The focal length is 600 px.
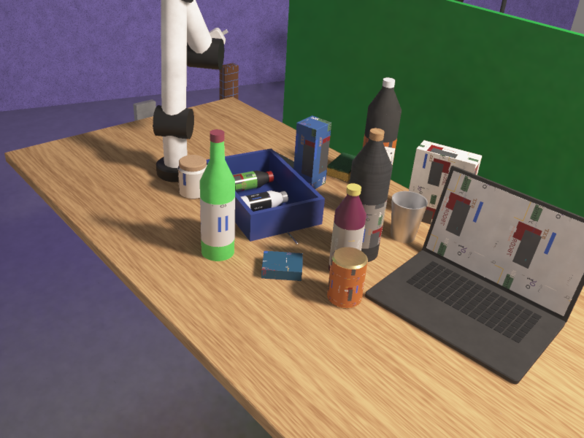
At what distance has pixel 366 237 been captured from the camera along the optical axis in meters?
1.357

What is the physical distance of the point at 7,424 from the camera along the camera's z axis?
6.455ft

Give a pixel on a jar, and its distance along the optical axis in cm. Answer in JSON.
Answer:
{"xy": [190, 175], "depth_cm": 154.3}

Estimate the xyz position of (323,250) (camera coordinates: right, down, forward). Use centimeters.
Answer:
(7.4, 7.4, 142.8)

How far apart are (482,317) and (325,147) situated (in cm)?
63.3

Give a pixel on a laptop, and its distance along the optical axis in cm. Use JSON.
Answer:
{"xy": [490, 274], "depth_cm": 133.2}

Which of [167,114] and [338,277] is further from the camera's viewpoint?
[167,114]

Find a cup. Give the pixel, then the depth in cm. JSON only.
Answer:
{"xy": [406, 217], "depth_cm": 142.3}

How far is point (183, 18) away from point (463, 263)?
90.1cm

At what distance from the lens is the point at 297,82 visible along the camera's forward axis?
91.24 inches

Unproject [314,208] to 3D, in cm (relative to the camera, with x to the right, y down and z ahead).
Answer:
(5.5, -2.6, 148.3)

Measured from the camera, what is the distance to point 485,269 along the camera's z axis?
52.71 inches

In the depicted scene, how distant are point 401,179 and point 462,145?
289 mm

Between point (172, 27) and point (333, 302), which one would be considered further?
point (172, 27)

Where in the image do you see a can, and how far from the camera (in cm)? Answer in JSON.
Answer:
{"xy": [347, 277], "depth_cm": 120.7}

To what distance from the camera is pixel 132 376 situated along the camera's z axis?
2.171 metres

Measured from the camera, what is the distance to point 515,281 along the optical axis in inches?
51.16

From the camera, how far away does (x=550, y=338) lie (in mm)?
1198

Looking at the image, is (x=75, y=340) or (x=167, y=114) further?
(x=75, y=340)

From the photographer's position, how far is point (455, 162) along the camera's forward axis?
1441mm

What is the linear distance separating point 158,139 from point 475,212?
3.316ft
